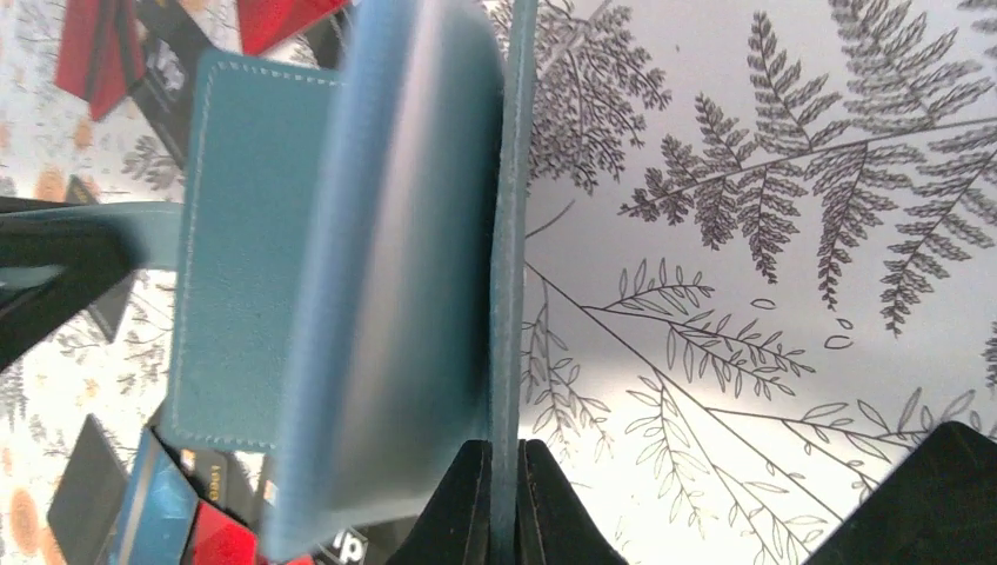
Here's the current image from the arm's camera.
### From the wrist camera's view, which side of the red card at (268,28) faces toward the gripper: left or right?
right

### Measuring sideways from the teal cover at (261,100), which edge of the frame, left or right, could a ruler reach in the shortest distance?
left

